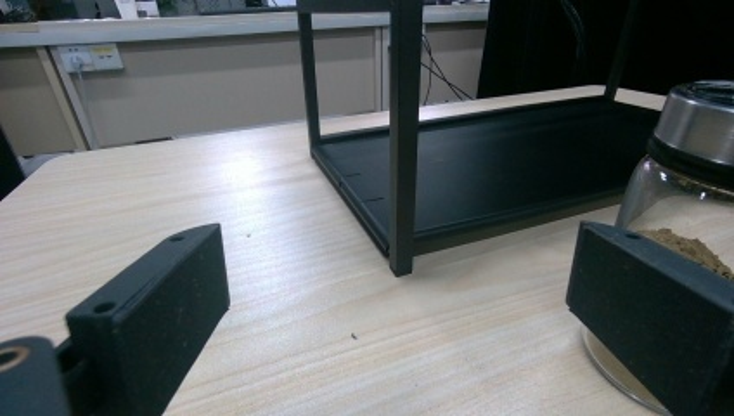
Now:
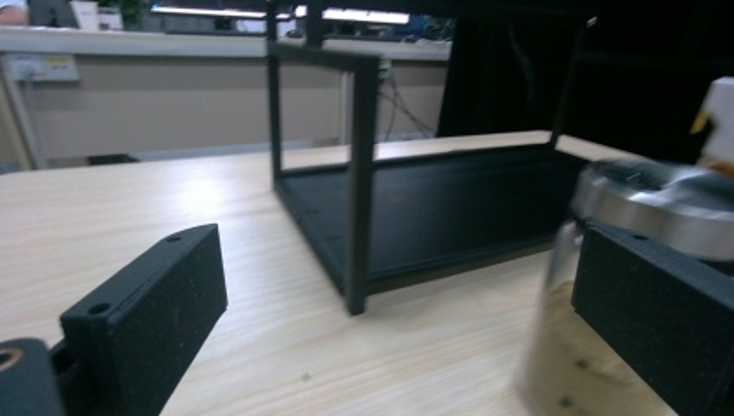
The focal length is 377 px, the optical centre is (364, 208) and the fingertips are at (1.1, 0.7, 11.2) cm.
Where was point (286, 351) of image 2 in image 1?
[332, 311]
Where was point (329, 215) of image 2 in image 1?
[370, 178]
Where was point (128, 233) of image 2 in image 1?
[175, 202]
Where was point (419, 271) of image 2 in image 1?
[466, 231]
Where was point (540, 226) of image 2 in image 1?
[600, 180]
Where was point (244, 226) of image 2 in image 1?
[284, 192]
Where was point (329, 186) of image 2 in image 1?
[369, 149]
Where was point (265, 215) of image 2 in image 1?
[304, 182]
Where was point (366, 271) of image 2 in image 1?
[411, 231]
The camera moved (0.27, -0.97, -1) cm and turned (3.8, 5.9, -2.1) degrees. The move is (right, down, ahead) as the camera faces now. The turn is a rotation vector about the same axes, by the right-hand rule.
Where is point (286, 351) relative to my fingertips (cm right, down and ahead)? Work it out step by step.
Same point in image 1: (332, 311)
Lens distortion: small
With the camera's turn undone = (332, 311) rotated by (-3.8, -5.9, 2.1) degrees = (287, 338)
Parallax in y = 338 - 351 = -13 px
Pixels from centre = 338 - 208 = 130 px
Depth = (focal length · move down - pixels from centre · move ahead) / parallax = (377 · (-0.97) - 130 · (-1)) / (-13) = (-365.69 - (-130)) / (-13) = -235.69 / (-13) = 18.1 cm
Right of the camera = (x - centre x) · depth / focal length = (286 - 364) · 18.1 / 377 = -3.7 cm
Down from the camera = (y - centre y) · depth / focal length = (351 - 208) · 18.1 / 377 = 6.9 cm
Offset = (right, down, depth) - fingertips = (-3.7, 6.9, 18.1) - (1.1, 0.7, 11.2) = (-4.8, 6.2, 6.9) cm
If I closed now, would that point be between the fingertips? no
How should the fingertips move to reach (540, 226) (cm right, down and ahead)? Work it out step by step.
Same point in image 1: (600, 180)
Lens distortion: small
With the camera's turn undone = (600, 180) rotated by (-3.8, -5.9, 2.1) degrees = (549, 213)
Parallax in y = 213 - 226 = -13 px
Pixels from centre = 213 - 208 = 5 px
Depth = (focal length · move down - pixels from centre · move ahead) / parallax = (377 · (-0.97) - 5 · (-1)) / (-13) = (-365.69 - (-5)) / (-13) = -360.69 / (-13) = 27.7 cm
Right of the camera = (x - centre x) · depth / focal length = (540 - 364) · 27.7 / 377 = 12.9 cm
Down from the camera = (y - centre y) · depth / focal length = (226 - 208) · 27.7 / 377 = 1.3 cm
Offset = (right, down, depth) - fingertips = (12.9, 1.3, 27.7) - (1.1, 0.7, 11.2) = (11.8, 0.6, 16.5) cm
If I closed now, would that point be between the fingertips? no
